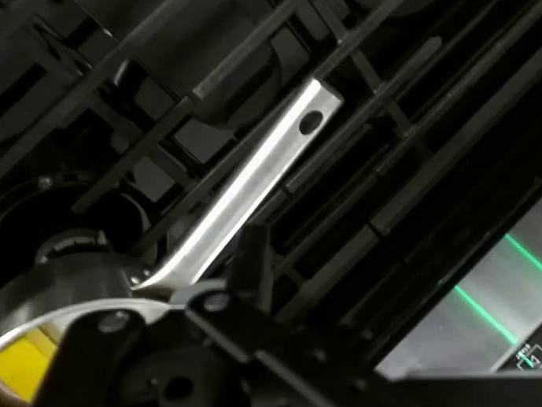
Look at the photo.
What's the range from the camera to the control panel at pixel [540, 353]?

~36.3 centimetres

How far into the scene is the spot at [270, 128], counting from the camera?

~28.8 centimetres

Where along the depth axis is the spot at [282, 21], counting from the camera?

~36.8 centimetres

